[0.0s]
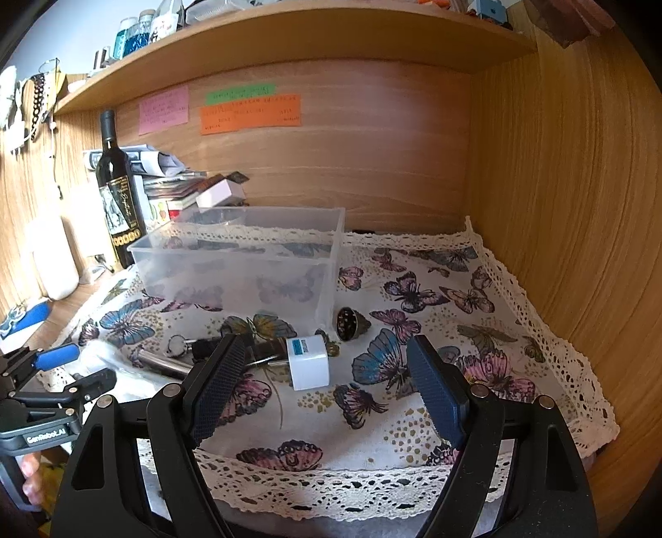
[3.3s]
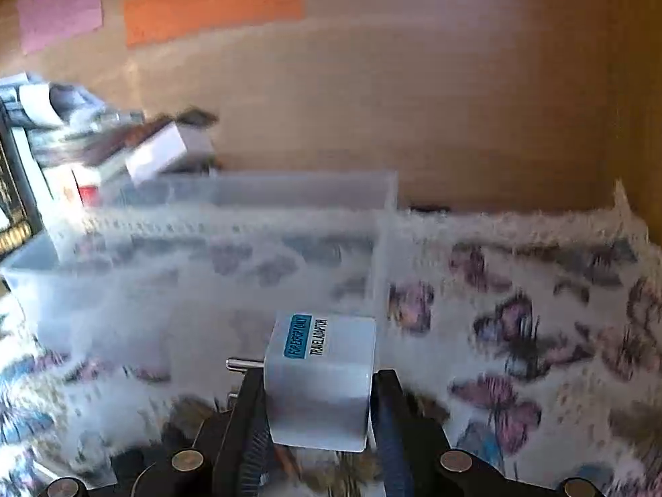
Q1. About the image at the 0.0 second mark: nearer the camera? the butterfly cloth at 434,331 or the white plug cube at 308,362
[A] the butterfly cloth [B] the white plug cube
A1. [B] the white plug cube

